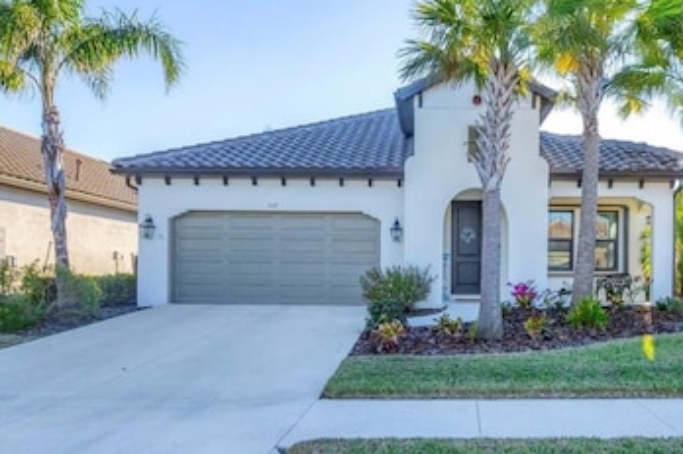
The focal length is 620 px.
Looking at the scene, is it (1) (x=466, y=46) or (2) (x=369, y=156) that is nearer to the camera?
(1) (x=466, y=46)

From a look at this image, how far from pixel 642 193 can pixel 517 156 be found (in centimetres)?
328

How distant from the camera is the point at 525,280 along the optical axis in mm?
13982

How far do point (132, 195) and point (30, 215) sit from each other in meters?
5.90

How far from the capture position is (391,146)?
16.4 metres

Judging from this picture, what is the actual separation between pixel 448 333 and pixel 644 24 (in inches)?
258

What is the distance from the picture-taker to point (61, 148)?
44.5 feet

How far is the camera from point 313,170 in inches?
582

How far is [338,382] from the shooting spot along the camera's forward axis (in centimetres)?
747

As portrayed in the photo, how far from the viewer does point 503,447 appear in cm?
483

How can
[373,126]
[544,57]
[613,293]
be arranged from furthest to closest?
[373,126] → [613,293] → [544,57]

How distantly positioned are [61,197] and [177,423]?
8.65 m

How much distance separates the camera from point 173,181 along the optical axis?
15642 mm

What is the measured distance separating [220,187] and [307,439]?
10.7m

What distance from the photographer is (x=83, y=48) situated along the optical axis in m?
13.2

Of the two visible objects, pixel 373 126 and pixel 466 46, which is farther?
pixel 373 126

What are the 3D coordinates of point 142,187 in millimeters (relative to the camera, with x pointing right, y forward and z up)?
(-4631, 15685, 877)

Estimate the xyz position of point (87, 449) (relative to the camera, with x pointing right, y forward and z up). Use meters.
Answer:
(-2.15, 5.52, -1.92)

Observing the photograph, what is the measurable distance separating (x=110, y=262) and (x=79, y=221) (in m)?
2.03

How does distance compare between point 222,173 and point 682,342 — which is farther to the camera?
point 222,173

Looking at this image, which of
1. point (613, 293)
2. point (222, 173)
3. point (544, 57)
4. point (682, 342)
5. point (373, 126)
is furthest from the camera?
point (373, 126)

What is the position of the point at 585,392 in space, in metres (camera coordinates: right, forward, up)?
(2.78, 6.56, -1.87)

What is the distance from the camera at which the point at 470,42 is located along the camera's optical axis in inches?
396
